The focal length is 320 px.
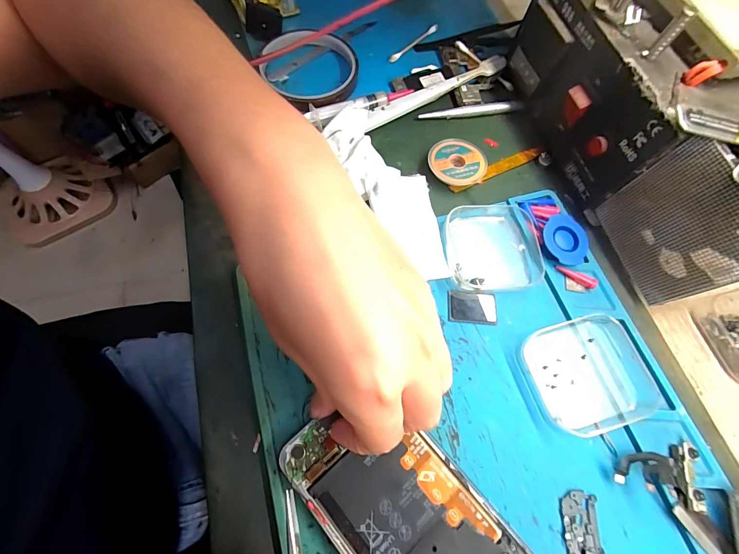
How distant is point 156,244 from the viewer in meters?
1.04

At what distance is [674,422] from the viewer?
7.73 inches

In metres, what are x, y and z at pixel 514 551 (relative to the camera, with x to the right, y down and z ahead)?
(0.074, 0.140, 0.166)

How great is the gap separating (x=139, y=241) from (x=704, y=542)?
50.20 inches

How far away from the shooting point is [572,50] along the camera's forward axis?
223 millimetres

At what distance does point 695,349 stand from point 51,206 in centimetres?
144.2

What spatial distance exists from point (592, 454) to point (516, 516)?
2.32 inches

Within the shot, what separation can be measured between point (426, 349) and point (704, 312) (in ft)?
0.80

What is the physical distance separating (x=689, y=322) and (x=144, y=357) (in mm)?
540

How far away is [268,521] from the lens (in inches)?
6.73

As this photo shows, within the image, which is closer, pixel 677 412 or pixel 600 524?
pixel 600 524

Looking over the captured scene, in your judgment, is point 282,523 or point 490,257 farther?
point 490,257

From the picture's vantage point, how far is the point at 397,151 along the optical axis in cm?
27.2

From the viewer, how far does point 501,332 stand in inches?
8.44

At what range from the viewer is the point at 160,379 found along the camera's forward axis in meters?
0.38

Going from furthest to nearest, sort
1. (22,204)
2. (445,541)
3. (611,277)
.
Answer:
(22,204) → (611,277) → (445,541)

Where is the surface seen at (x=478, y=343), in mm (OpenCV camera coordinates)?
(71, 43, 211)

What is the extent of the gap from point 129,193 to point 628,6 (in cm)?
127.1

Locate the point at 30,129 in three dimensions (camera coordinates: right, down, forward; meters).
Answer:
(-1.052, -0.456, 1.008)

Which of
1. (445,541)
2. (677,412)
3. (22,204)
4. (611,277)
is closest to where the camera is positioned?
(445,541)

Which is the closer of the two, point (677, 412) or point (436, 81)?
point (677, 412)

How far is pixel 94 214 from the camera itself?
1032 millimetres

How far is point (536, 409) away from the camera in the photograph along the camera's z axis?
0.652ft
